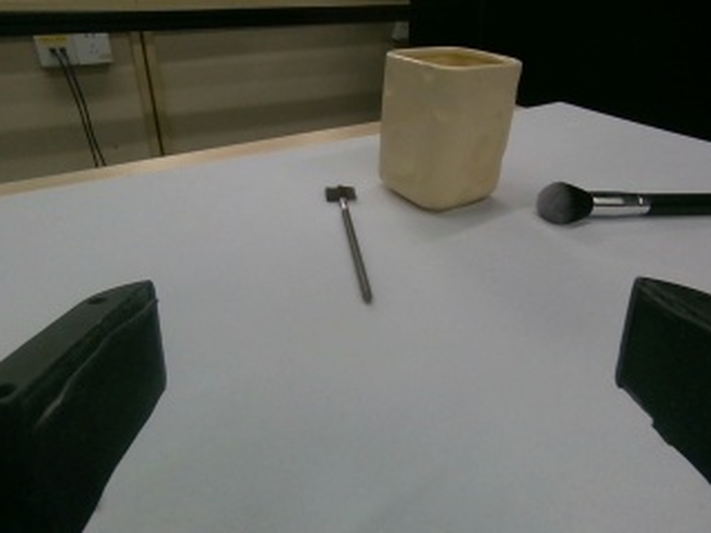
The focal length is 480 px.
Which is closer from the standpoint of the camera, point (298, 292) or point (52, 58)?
point (298, 292)

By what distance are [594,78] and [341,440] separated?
1.156m

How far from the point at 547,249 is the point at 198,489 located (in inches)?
10.56

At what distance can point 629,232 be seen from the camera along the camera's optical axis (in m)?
0.365

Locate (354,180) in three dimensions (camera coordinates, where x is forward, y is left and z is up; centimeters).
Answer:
(42.5, 0.1, 7.5)

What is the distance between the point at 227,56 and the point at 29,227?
1315mm

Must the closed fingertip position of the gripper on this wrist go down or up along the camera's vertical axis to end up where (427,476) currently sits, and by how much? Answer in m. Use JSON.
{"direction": "down", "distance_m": 0.074}

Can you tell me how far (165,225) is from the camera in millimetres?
344

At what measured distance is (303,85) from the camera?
168.6cm

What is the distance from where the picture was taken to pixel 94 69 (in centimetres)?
127.2

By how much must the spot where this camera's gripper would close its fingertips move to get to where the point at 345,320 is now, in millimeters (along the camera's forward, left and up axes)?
(150, 12, -22)

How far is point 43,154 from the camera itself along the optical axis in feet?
4.214

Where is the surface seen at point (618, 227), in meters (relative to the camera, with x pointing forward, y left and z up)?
(0.372, -0.200, 0.030)

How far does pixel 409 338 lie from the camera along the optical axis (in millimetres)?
254

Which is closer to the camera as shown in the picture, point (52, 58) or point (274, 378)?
point (274, 378)

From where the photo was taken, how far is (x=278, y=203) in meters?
0.382

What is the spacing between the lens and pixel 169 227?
34.3 cm

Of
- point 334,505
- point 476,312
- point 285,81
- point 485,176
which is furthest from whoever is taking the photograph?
point 285,81

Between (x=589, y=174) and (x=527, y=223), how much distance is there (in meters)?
0.142

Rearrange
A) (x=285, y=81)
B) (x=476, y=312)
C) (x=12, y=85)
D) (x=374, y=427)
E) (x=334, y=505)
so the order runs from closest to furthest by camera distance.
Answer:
(x=334, y=505)
(x=374, y=427)
(x=476, y=312)
(x=12, y=85)
(x=285, y=81)

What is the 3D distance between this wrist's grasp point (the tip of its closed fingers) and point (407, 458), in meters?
0.107

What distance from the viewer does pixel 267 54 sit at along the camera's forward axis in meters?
1.555

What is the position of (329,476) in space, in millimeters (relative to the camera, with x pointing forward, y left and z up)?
(185, 10, -81)

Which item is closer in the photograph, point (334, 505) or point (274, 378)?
point (334, 505)

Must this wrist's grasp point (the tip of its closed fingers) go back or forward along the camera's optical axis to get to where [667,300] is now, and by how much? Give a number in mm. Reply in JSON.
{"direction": "back", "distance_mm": 35}

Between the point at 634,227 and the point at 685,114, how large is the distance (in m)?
0.766

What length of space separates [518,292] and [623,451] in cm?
11.2
